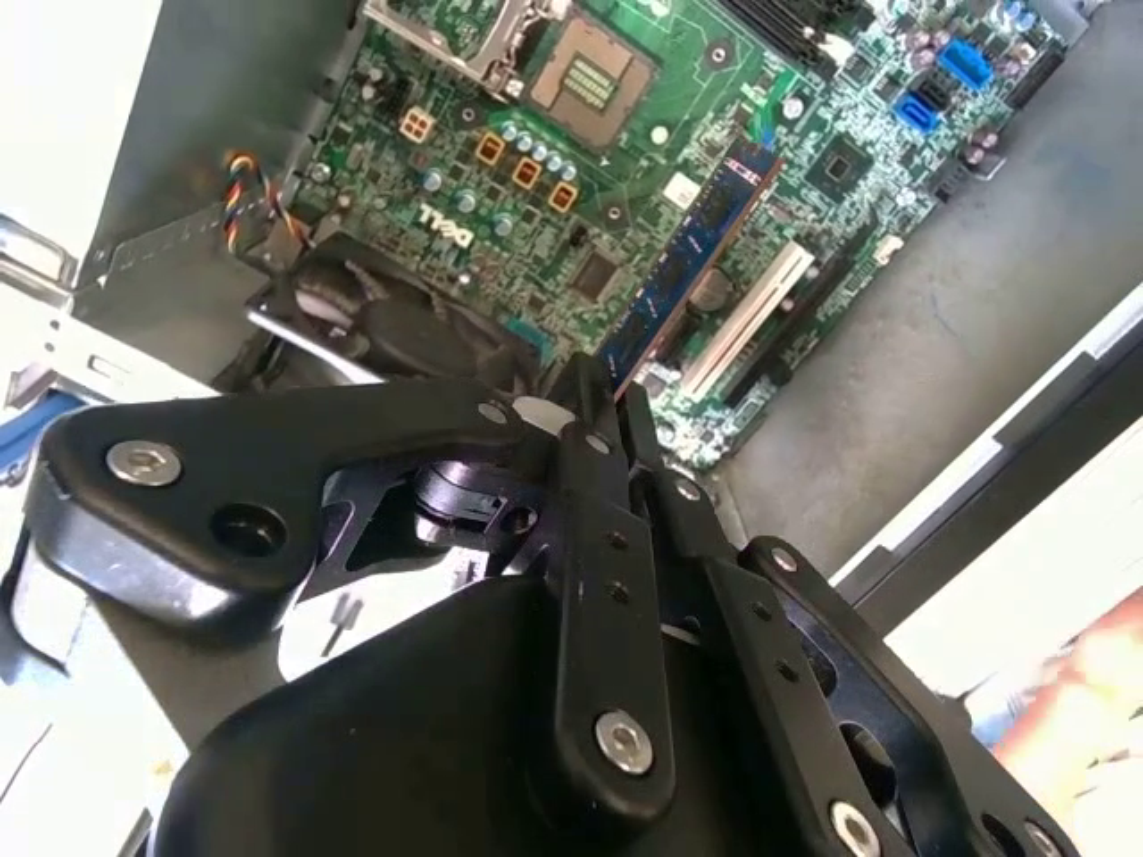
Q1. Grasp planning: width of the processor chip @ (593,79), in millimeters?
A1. 40 mm

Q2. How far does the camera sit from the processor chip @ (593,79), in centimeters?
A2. 29.1 cm

